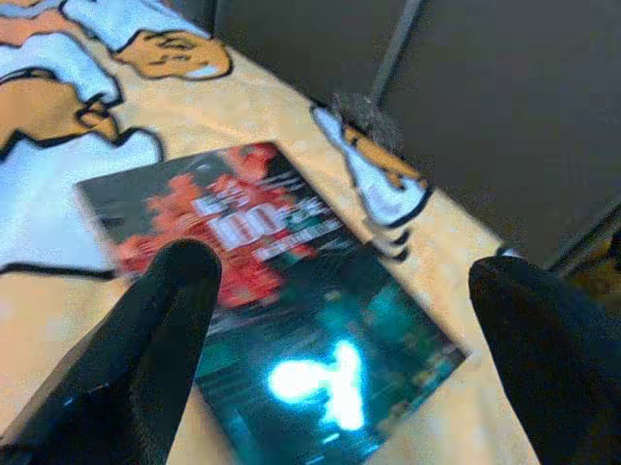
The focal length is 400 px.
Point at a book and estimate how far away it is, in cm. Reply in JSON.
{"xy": [322, 353], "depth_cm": 19.9}
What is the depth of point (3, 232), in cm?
19.1
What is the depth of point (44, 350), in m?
0.16
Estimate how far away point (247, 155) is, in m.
0.28
